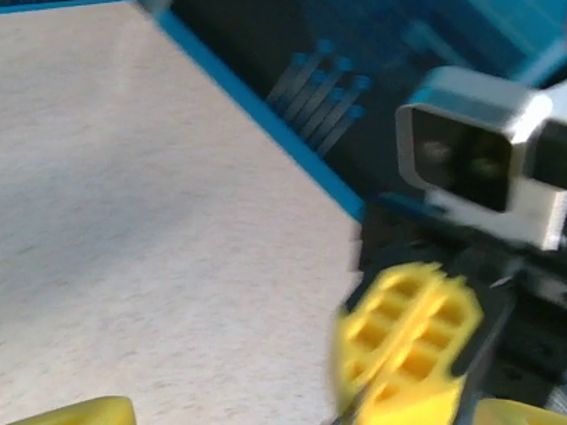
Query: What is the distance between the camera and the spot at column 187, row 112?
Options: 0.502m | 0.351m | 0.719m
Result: 0.719m
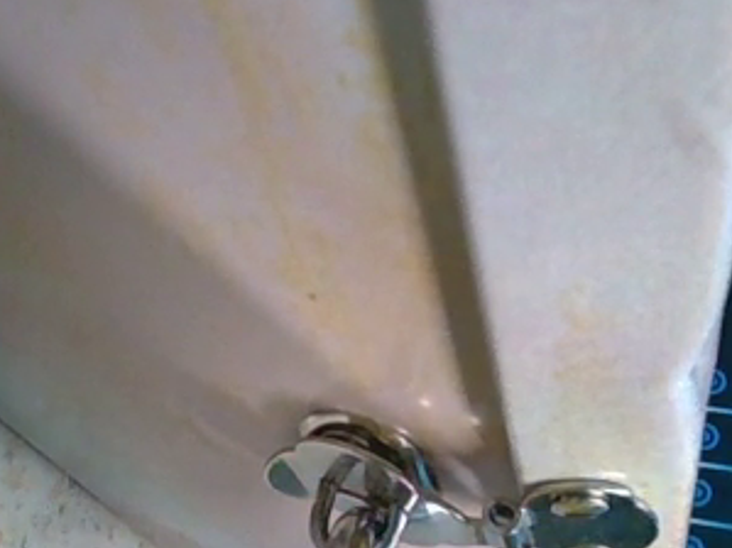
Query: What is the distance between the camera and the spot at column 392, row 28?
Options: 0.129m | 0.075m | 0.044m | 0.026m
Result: 0.044m
